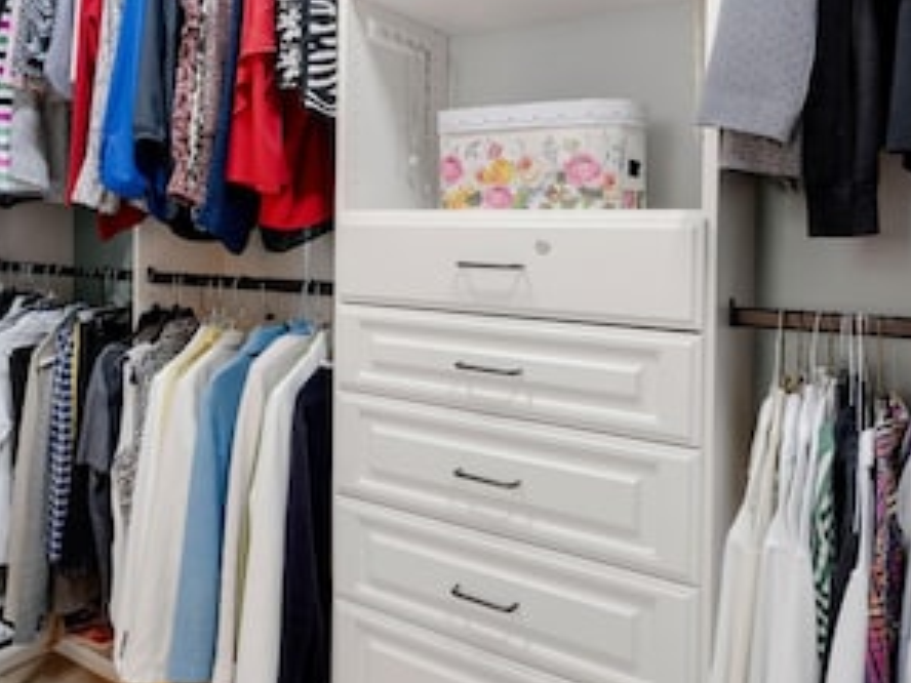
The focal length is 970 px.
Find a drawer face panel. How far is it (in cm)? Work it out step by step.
Position in the image: (524, 481)
Opposite edges: (337, 435), (697, 521)
Apparent size = √((697 − 337)² + (521 − 435)²) = 370 px
Real size ≈ 56.3 cm
Depth = focal length × real size ÷ apparent size = 970 × 56.3 ÷ 370 = 147.6 cm
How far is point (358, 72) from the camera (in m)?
1.74
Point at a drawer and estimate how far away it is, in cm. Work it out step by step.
Position in the image: (524, 367)
Opposite edges: (337, 343), (694, 392)
Apparent size = √((694 − 337)² + (392 − 343)²) = 360 px
Real size ≈ 54.9 cm
Depth = focal length × real size ÷ apparent size = 970 × 54.9 ÷ 360 = 147.9 cm
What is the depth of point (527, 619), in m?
1.47
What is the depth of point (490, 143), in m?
1.63
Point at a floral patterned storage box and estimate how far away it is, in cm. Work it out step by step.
Position in the image: (543, 155)
Opposite edges: (438, 158), (641, 152)
Apparent size = √((641 − 438)² + (158 − 152)²) = 203 px
Real size ≈ 33.1 cm
Depth = focal length × real size ÷ apparent size = 970 × 33.1 ÷ 203 = 158.2 cm
